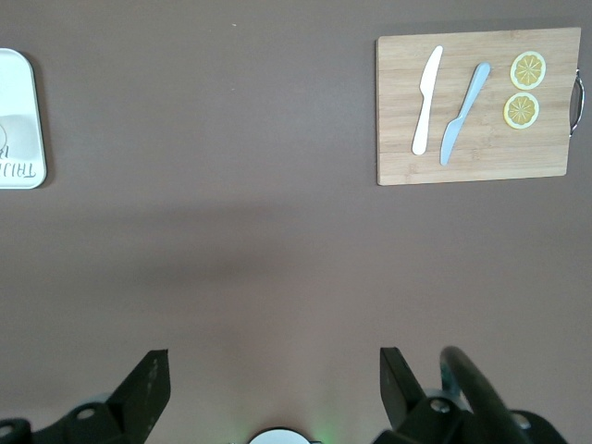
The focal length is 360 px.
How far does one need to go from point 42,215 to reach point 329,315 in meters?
0.543

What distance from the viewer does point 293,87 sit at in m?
0.593

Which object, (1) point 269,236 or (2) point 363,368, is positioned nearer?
(1) point 269,236

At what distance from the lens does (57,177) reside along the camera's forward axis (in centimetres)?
60.8

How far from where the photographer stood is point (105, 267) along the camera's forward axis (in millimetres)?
641

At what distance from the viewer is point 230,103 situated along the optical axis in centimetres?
59.4

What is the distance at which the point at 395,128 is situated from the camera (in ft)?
1.962

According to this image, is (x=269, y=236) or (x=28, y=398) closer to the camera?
(x=269, y=236)

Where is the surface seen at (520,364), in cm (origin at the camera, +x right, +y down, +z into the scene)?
(44.3, 28.2, 70.6)

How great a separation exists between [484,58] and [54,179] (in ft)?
2.470

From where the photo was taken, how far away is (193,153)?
1.994 ft

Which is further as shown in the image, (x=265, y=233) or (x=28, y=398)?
(x=28, y=398)

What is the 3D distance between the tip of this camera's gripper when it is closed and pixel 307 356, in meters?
0.560

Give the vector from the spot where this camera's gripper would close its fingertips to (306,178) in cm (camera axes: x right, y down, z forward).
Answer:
(2.6, -13.7, 45.8)

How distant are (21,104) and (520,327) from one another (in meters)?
0.976

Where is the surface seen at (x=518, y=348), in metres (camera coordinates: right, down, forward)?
(0.434, 0.246, 0.699)

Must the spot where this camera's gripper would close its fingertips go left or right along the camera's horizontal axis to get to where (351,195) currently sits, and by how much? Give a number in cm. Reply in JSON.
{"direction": "right", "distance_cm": 10.4}

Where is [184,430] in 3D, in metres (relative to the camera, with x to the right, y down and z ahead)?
(-0.227, 0.415, 0.710)

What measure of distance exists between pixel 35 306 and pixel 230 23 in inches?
23.98

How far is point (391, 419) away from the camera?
0.430ft

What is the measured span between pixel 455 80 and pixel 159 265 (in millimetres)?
602

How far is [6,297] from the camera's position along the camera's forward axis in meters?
0.646

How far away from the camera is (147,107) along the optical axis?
0.591 metres

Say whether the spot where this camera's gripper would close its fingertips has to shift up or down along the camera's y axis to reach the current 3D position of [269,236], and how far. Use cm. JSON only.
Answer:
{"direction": "up", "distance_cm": 3.7}

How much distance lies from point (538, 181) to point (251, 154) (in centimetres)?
51.3
